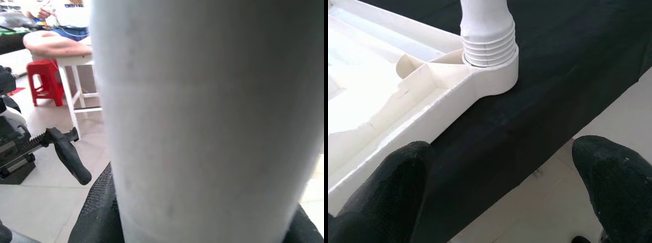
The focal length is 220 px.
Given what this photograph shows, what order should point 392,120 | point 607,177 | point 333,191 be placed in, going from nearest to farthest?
1. point 607,177
2. point 333,191
3. point 392,120

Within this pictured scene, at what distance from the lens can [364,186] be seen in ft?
0.223

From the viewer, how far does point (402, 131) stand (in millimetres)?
182

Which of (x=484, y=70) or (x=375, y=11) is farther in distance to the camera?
(x=375, y=11)

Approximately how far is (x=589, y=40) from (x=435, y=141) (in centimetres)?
22.8

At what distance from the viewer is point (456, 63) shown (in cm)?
24.0

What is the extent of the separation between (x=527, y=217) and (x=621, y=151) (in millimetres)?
818

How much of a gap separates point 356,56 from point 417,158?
0.937 feet

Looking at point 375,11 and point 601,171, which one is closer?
point 601,171

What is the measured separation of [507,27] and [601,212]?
6.46 inches

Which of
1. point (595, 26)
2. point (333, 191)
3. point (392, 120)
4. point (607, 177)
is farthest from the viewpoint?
point (595, 26)

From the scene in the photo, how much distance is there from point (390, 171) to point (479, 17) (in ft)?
0.506

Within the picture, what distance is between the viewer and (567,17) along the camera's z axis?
319 mm

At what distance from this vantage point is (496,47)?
0.202 meters

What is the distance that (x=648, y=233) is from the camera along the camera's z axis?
6.1 centimetres

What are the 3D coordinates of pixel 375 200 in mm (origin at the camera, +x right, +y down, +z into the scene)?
(-32, 22, 63)

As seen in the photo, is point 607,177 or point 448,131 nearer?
point 607,177

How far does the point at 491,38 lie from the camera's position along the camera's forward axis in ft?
0.638

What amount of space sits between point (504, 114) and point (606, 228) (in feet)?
0.539

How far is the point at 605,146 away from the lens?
86 millimetres

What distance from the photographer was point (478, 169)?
220 mm

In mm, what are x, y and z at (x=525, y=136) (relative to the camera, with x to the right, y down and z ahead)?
(39, 17, 245)

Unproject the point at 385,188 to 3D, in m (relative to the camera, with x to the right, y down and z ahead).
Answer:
(-0.031, 0.020, 0.067)
